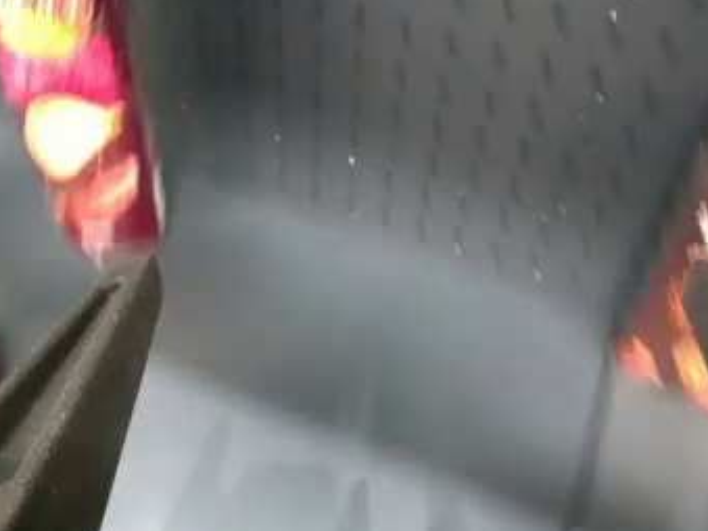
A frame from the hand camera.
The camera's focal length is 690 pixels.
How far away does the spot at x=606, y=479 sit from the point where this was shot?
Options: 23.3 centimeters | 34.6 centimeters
34.6 centimeters
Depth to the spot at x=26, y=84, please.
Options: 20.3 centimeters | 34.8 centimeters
34.8 centimeters
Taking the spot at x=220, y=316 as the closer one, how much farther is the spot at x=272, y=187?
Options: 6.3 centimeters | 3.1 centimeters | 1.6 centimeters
6.3 centimeters
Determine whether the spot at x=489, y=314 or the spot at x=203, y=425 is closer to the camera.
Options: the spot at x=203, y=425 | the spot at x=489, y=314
the spot at x=203, y=425
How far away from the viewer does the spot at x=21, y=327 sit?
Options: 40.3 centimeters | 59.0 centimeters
40.3 centimeters
